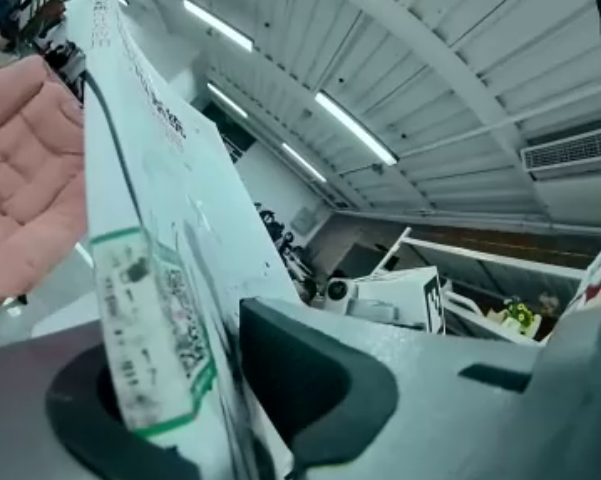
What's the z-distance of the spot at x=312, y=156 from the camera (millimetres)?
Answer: 5004 millimetres.
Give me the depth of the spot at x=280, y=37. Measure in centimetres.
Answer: 253.0 centimetres.
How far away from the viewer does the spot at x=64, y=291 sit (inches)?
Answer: 32.7 inches.
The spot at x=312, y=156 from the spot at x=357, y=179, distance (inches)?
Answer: 39.0 inches.
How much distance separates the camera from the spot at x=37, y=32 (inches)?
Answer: 74.3 inches.
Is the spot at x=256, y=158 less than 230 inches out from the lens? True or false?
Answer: True.
